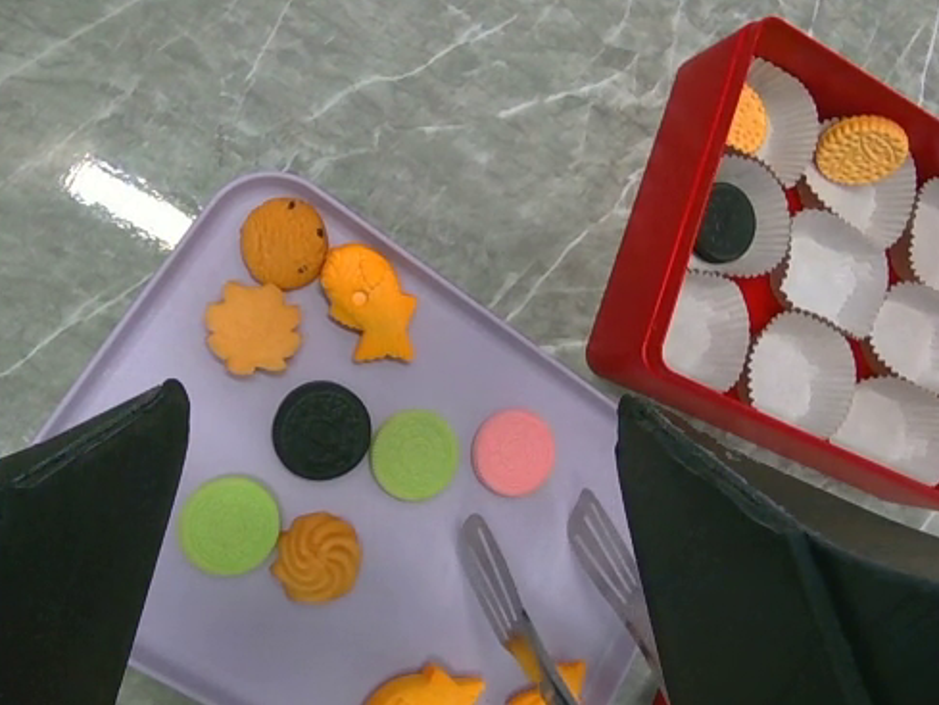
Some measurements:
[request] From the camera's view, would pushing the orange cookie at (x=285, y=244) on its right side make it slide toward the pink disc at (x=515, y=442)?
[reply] no
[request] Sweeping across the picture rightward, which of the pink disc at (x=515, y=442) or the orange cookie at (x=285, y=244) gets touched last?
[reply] the pink disc
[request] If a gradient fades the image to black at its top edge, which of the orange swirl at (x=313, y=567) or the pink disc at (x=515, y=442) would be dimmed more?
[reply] the pink disc
